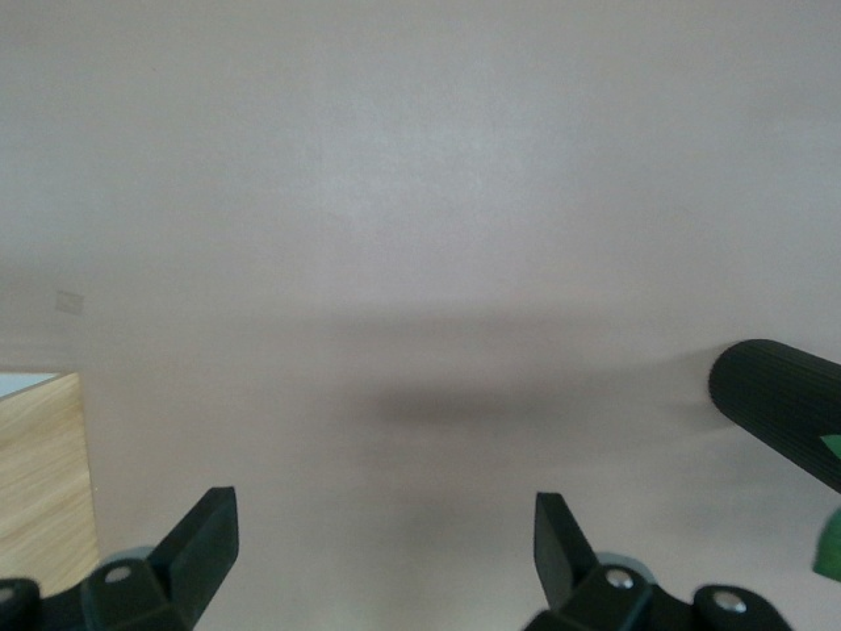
Q: Give the along-axis distance from the fingertip plane to the black ribbed cylinder. I need it in mm.
A: 280 mm or so.
Q: Should the TCP slide left or right to align with the black ribbed cylinder?
A: Right, that's it.
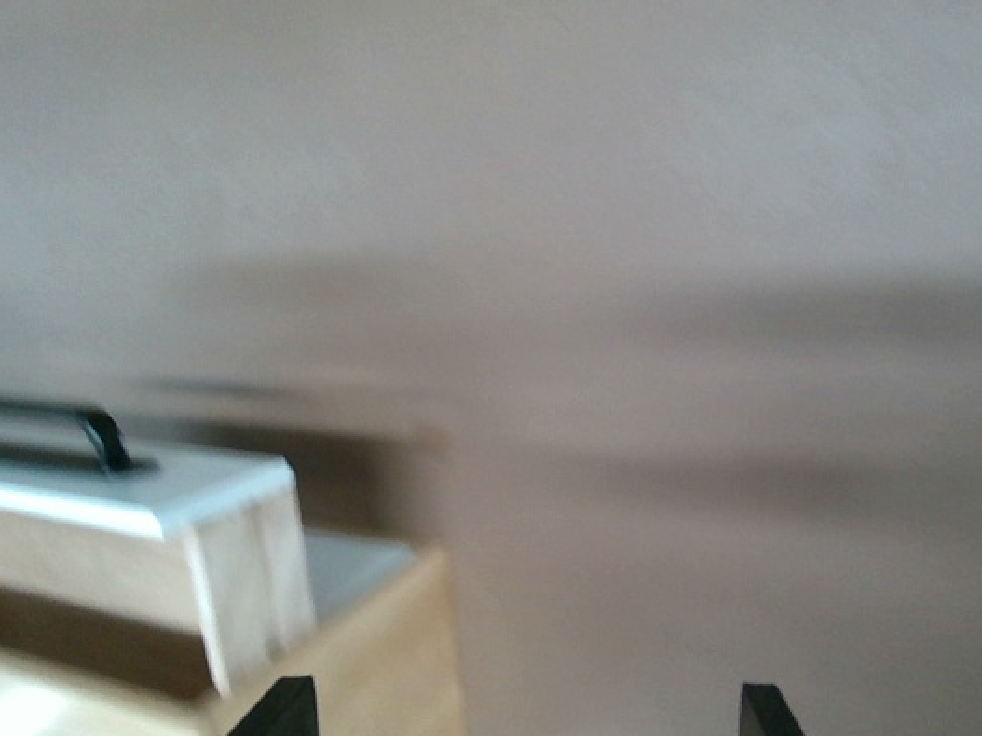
Q: Give the along-axis distance from the fingertip plane to the handle. I need it in mm.
A: 214 mm or so.
Q: Should the TCP slide left or right to align with the handle?
A: Left, that's it.
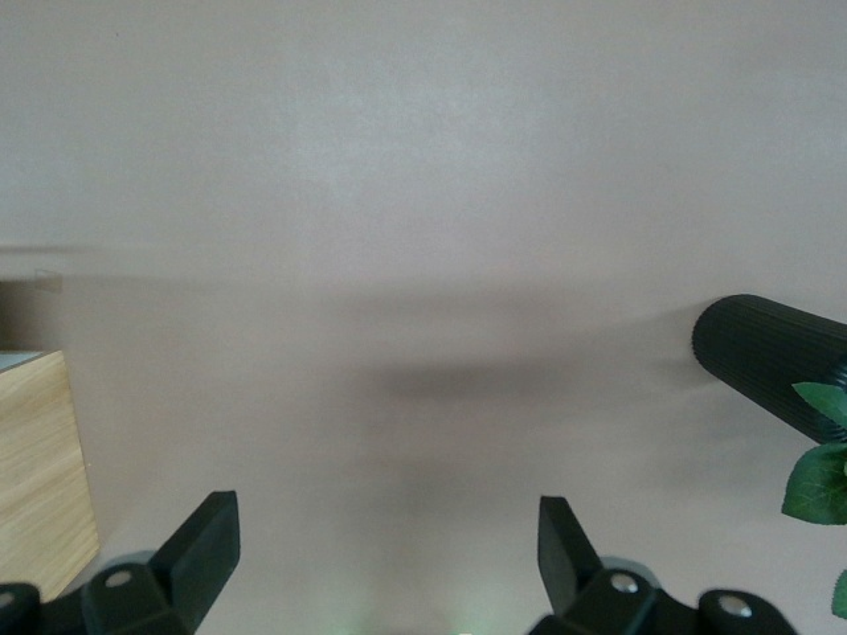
Q: Give the along-axis distance from the fingertip plane to the black ribbed cylinder. I need it in mm.
A: 281 mm or so.
Q: Should the TCP slide left or right to align with the black ribbed cylinder?
A: Right, that's it.
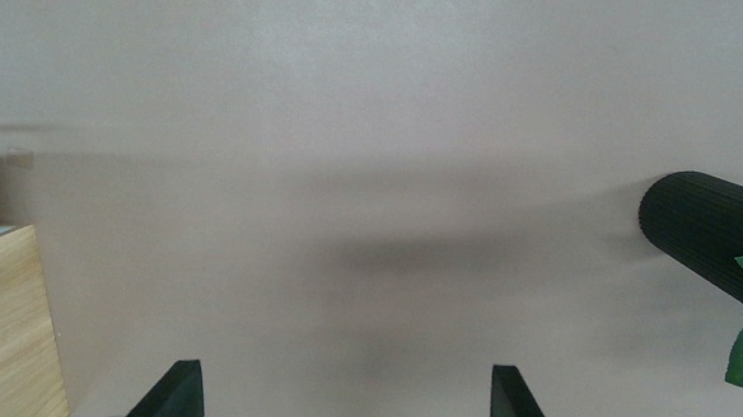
Q: Give the along-axis distance from the fingertip plane to the black ribbed cylinder. I need it in mm.
A: 281 mm or so.
Q: Should the TCP slide left or right to align with the black ribbed cylinder?
A: Right, that's it.
